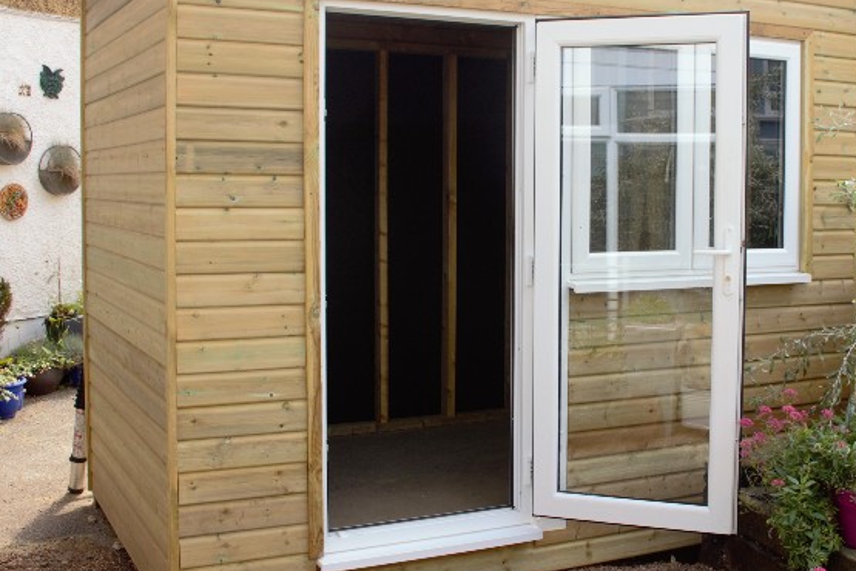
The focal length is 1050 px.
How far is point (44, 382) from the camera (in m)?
8.117
